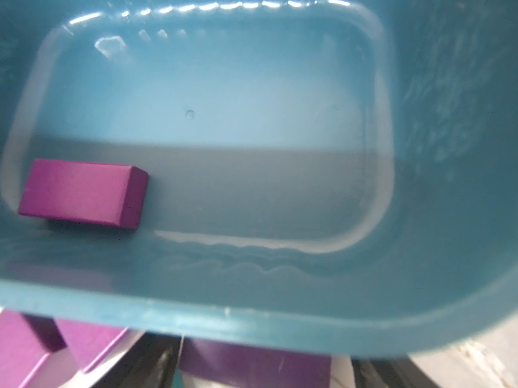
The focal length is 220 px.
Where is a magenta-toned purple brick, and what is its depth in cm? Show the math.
Location: (94, 193)
Edge pixels: (26, 184), (143, 199)
Size in pixels = sqrt((143 - 26)**2 + (199 - 184)**2) = 118 px
Physical size ~ 6.0 cm
Depth = focal length * physical size / size in pixels = 220 * 6.0 / 118 = 11.2 cm
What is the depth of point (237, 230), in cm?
11.2
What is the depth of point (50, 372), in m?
0.090
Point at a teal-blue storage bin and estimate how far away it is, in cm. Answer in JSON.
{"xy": [353, 144], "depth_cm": 11.4}
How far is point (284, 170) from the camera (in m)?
0.115
